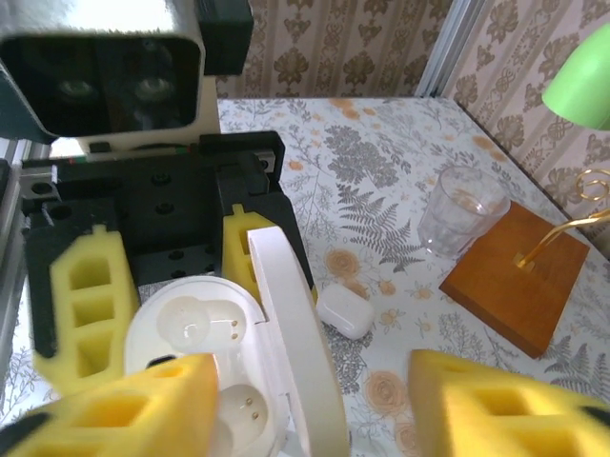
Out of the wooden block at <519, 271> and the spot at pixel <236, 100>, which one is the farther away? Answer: The spot at pixel <236, 100>
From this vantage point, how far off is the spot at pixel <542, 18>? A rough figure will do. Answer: About 585 mm
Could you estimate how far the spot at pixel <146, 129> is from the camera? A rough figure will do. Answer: About 102 mm
